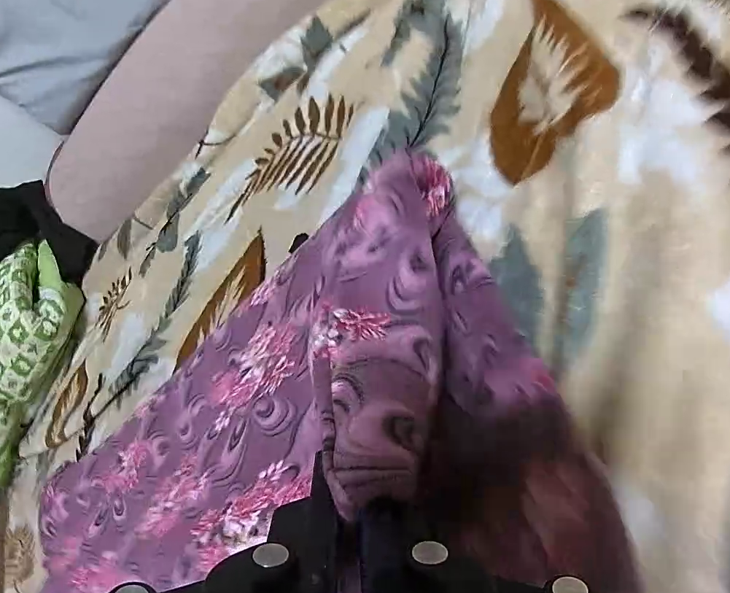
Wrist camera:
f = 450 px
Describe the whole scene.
A black gripper at the bottom of the view is holding a purple cloth with pink flowers and dark swirls. The cloth lies over a cream blanket printed with brown and grey-green leaves. At the left are a green and white patterned fabric, something black, and plain grey and pinkish fabrics.

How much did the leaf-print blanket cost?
Can't tell from the photo.

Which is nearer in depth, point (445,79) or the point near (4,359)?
point (445,79)

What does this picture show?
It shows a black gripper pinching a purple floral cloth on top of a cream blanket with a leaf print, with other fabrics off to the left.

